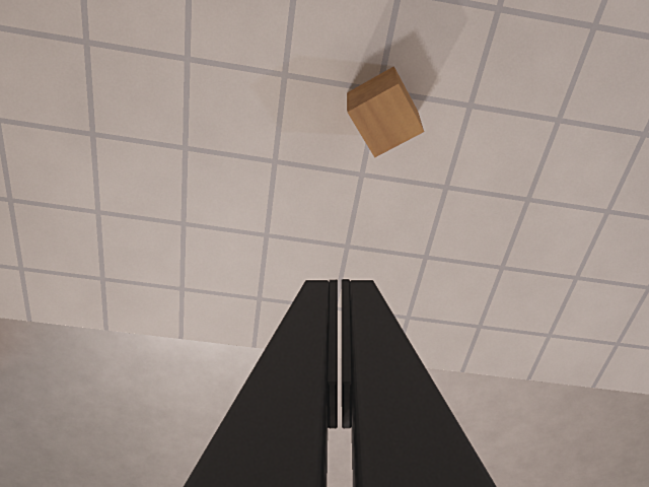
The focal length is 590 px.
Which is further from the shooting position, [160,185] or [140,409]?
[140,409]

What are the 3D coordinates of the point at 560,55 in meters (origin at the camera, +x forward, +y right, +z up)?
(0.261, 0.105, 0.084)

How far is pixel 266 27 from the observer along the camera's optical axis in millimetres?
259

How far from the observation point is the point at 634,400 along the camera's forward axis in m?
1.586

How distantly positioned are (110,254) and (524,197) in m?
0.222

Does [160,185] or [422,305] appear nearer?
[160,185]

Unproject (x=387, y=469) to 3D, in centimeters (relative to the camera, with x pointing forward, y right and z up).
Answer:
(8.8, 0.9, -3.3)

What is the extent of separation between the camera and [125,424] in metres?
1.677

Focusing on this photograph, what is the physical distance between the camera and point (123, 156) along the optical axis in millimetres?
294

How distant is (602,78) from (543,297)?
0.127 meters

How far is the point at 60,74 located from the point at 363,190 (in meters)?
0.150

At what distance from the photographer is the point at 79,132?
288 mm

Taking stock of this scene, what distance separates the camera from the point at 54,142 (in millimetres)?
291

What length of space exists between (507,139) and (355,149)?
74 millimetres

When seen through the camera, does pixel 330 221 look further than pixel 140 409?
No

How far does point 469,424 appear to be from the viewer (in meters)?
1.652

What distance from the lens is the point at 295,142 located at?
288 mm
